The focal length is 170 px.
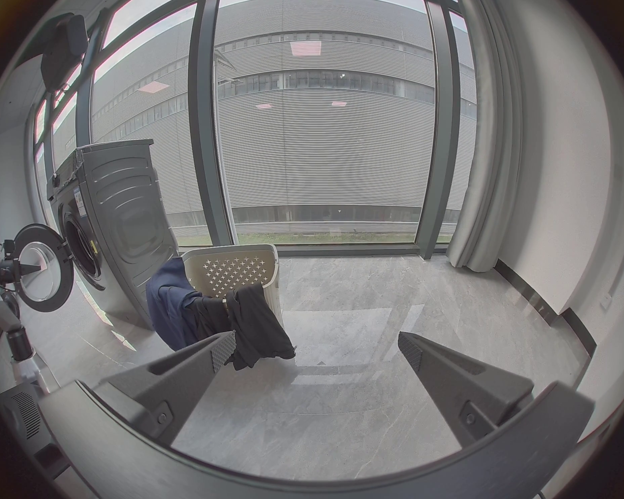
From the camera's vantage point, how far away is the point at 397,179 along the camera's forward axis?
1041mm

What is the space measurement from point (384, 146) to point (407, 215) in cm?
52.5

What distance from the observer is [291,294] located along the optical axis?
2.949 feet

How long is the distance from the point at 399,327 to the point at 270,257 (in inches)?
24.90

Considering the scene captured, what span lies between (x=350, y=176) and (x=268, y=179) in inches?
20.48

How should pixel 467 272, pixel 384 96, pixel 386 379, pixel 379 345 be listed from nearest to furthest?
pixel 386 379 → pixel 379 345 → pixel 384 96 → pixel 467 272

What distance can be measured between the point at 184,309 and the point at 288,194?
2.962 feet

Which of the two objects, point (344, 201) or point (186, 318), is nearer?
point (186, 318)

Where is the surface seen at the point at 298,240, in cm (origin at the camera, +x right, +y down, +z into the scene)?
(-9.7, -6.3, 127.3)

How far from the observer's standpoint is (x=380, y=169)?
1.010 m

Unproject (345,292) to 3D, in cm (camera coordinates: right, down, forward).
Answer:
(17.8, 23.0, 90.7)

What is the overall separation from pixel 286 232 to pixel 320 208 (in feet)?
0.981

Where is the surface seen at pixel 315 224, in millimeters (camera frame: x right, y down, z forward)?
(27, -175, 1210)

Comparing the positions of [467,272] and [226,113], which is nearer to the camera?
[226,113]

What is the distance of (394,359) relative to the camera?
1.840ft

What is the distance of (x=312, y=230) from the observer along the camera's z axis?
123.3cm

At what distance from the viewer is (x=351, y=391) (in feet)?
1.554

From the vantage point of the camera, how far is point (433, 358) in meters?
0.064

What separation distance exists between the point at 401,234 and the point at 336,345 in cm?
98.4

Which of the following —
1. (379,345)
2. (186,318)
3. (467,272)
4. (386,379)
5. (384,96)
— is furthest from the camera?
(467,272)

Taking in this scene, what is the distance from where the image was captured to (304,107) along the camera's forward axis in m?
0.828

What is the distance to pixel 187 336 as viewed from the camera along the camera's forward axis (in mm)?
398

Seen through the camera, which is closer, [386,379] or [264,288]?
[264,288]
